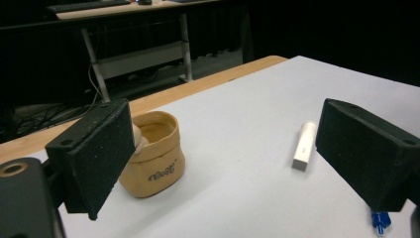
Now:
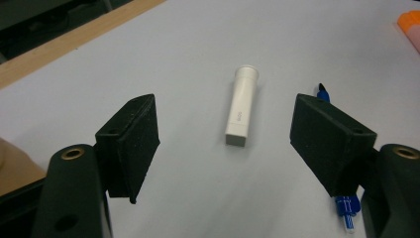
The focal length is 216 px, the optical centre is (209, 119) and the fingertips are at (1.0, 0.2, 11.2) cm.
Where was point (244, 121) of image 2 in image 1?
[307, 153]
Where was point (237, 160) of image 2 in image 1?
[299, 178]
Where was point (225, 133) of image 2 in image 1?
[293, 158]
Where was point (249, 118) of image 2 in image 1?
[310, 152]
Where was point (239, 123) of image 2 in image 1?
[303, 154]
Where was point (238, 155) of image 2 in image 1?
[299, 176]
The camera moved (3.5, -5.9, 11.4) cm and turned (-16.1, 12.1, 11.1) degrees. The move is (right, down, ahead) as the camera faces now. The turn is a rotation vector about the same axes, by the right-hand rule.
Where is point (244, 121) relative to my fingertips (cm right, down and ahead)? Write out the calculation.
Match in image 1: (307, 153)
Lens distortion: small
Without the rotation = (307, 153) rotated by (16.1, -12.1, -11.1) degrees = (255, 78)
Shift in y = 78 - 121 = -43 px
Pixels from centre = 78 - 119 = -41 px
Depth = (focal length * move down - pixels from centre * move ahead) / shift = (216 * (-5.9) - (-41) * 11.4) / (-43) = (-1274.4 - (-467.4)) / (-43) = -807 / (-43) = 18.8 cm
Right of the camera = (x - centre x) * depth / focal length = (244 - 209) * 18.8 / 216 = 3.0 cm
Down from the camera = (y - centre y) * depth / focal length = (121 - 119) * 18.8 / 216 = 0.2 cm
Offset = (right, down, depth) - fingertips = (3.0, 0.2, 18.8) - (1.0, 0.2, 11.2) = (2.0, 0.0, 7.6) cm
Between the fingers? no
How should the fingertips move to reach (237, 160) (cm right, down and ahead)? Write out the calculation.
Match in image 1: (299, 178)
Lens distortion: small
Without the rotation = (299, 178) rotated by (16.1, -12.1, -11.1) degrees = (251, 102)
Shift in y = 102 - 160 = -58 px
Pixels from centre = 102 - 119 = -17 px
Depth = (focal length * move down - pixels from centre * move ahead) / shift = (216 * (-5.9) - (-17) * 11.4) / (-58) = (-1274.4 - (-193.8)) / (-58) = -1080.6 / (-58) = 18.6 cm
Right of the camera = (x - centre x) * depth / focal length = (237 - 209) * 18.6 / 216 = 2.4 cm
Down from the camera = (y - centre y) * depth / focal length = (160 - 119) * 18.6 / 216 = 3.5 cm
Offset = (right, down, depth) - fingertips = (2.4, 3.5, 18.6) - (1.0, 0.2, 11.2) = (1.4, 3.3, 7.4) cm
Between the fingers? no
